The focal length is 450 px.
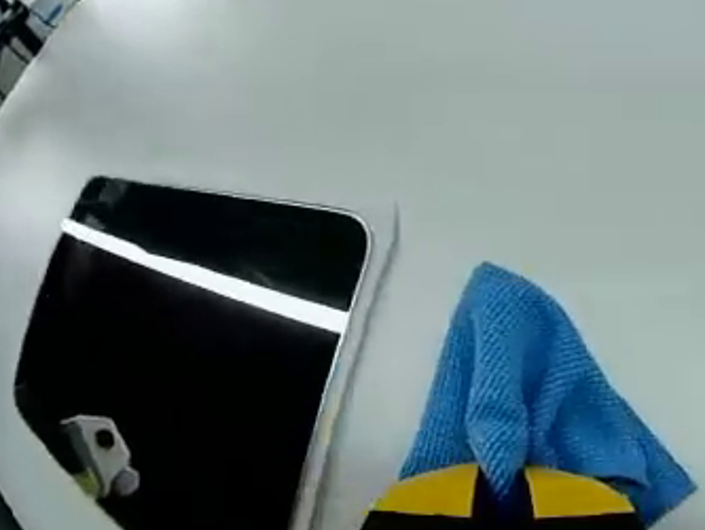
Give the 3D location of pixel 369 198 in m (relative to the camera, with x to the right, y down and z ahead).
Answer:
(0.006, -0.025, 0.164)

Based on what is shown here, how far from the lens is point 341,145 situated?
18.1cm

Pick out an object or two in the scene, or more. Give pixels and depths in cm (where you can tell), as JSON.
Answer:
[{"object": "mirror", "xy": [189, 359]}, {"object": "cleaning cloth", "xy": [526, 399], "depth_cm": 10.3}]

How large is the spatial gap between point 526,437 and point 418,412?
0.124 feet

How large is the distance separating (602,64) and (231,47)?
8.55 inches

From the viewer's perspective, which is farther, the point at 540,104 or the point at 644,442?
the point at 540,104

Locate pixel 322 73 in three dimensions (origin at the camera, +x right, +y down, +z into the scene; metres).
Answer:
(-0.019, -0.094, 0.208)

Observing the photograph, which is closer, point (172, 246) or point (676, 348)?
point (676, 348)

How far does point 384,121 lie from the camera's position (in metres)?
0.18

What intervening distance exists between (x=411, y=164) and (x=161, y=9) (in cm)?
35.5

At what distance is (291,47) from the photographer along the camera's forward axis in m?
0.23

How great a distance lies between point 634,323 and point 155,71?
335 millimetres

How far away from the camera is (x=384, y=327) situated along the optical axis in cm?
14.2

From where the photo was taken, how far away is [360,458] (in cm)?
12.8

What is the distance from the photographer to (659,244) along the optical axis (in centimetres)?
11.8

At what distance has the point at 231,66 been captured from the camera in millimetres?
244

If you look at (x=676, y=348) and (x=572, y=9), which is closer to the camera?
(x=676, y=348)

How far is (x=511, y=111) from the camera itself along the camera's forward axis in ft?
0.52
